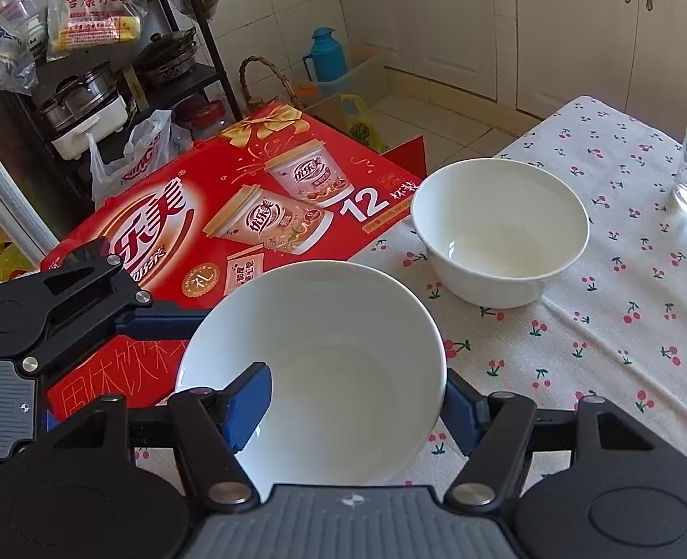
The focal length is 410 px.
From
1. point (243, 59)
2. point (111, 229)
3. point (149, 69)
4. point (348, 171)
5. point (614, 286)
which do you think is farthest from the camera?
point (243, 59)

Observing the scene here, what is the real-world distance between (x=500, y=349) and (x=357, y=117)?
1.192m

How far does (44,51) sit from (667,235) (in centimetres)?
125.8

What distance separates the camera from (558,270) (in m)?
0.197

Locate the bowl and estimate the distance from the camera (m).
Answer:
[323,375], 0.168 m

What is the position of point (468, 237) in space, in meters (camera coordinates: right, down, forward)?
(0.090, -0.030, 0.286)

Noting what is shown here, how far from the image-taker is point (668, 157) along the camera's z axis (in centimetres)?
31.0

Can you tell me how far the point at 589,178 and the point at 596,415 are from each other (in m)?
0.310

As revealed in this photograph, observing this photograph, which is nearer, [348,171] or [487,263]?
[487,263]

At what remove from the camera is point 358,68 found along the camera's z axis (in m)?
1.424

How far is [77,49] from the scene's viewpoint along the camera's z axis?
0.740 meters

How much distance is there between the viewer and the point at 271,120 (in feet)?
1.711

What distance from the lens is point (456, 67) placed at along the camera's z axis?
1.290m

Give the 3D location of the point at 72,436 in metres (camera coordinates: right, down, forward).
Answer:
(-0.056, 0.032, 0.067)

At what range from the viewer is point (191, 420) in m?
0.081

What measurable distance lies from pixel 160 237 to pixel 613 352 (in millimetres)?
433

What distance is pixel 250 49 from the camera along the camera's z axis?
4.570 feet
